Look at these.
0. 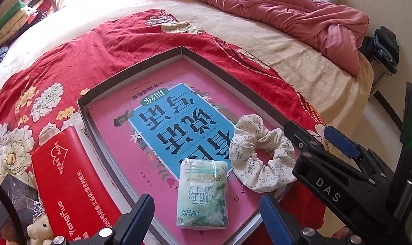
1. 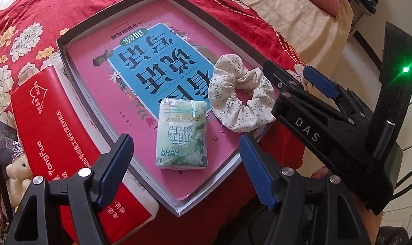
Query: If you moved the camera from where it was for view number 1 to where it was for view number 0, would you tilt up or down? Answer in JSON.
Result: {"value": "up"}
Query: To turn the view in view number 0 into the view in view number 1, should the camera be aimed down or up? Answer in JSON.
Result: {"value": "down"}
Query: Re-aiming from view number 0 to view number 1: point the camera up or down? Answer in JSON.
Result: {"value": "down"}
